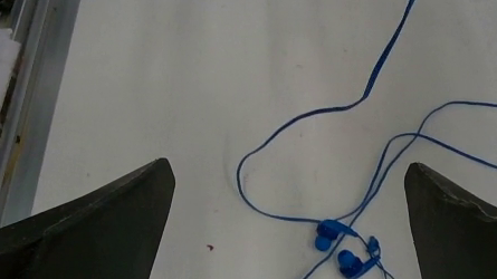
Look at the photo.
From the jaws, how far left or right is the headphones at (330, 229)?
0.9in right

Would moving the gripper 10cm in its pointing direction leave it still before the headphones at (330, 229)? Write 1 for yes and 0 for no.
0

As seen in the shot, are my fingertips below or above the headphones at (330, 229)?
above

